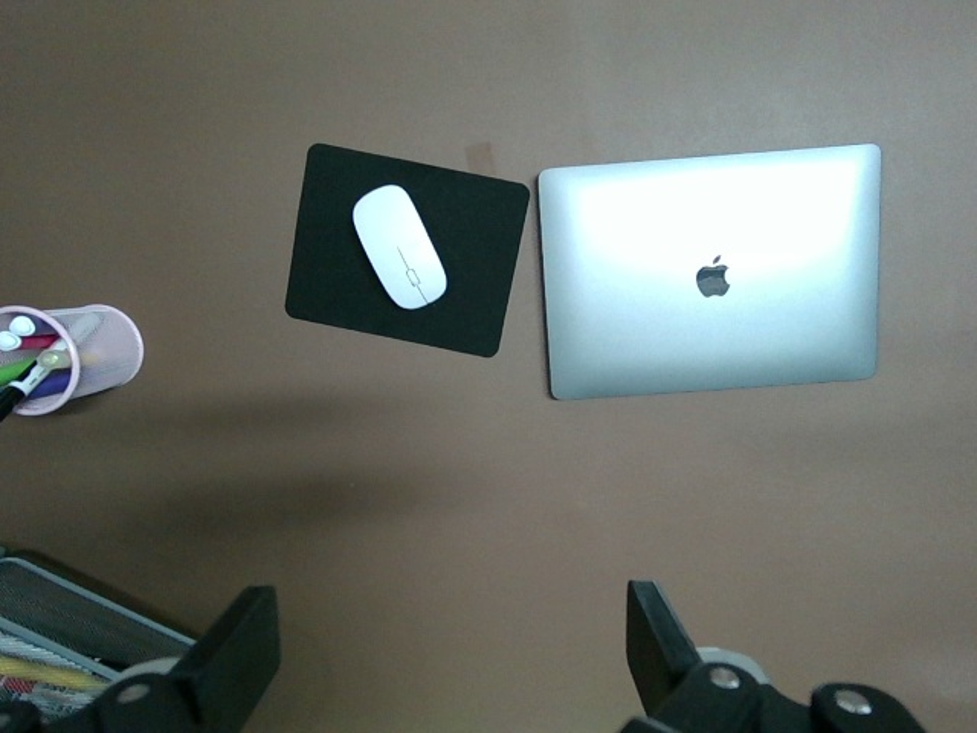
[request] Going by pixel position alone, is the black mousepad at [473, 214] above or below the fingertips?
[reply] The black mousepad at [473, 214] appears above the fingertips in the image.
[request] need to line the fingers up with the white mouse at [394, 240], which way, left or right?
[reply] Left, no doubt.
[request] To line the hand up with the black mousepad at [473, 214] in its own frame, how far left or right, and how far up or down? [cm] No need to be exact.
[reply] Move the gripper 1 cm to the left and 17 cm up.
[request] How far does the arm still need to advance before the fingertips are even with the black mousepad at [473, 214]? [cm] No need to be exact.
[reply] The black mousepad at [473, 214] is 39 cm ahead.
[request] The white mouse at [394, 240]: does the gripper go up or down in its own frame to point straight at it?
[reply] To aim directly at the white mouse at [394, 240], the end effector must shift, in its own frame, up.
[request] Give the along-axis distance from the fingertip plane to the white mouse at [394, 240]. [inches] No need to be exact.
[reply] Still 15 in.
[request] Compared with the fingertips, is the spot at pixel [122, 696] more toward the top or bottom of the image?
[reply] The spot at pixel [122, 696] is nearer the bottom of the image than the fingertips.
